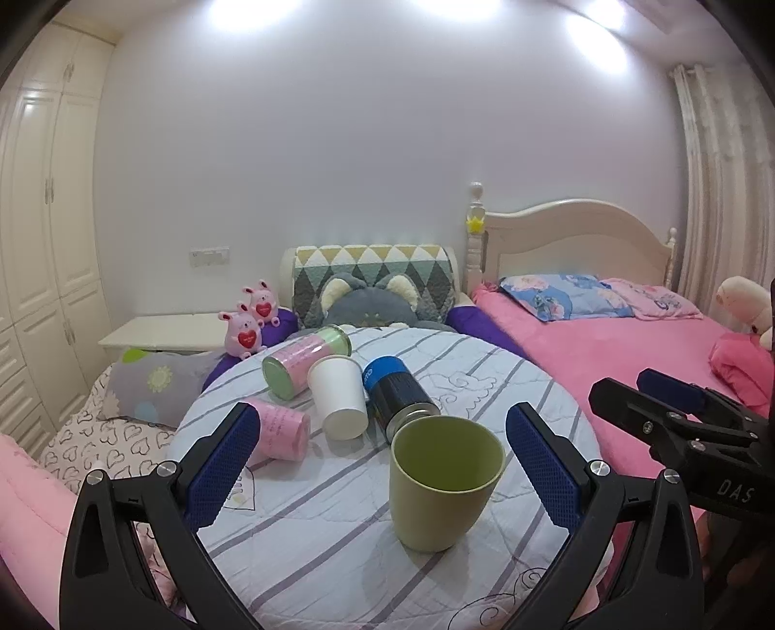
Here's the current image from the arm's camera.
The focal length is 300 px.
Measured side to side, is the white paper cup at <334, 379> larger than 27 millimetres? Yes
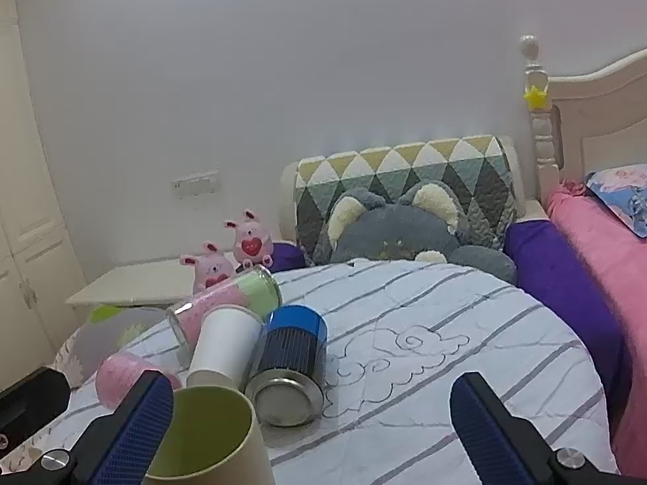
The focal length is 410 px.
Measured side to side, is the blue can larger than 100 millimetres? No
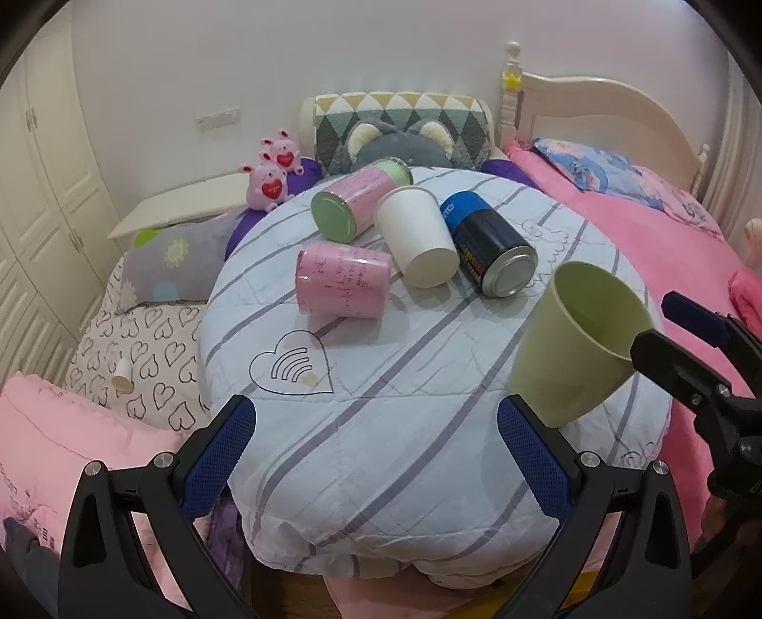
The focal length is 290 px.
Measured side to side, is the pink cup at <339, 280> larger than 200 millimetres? No
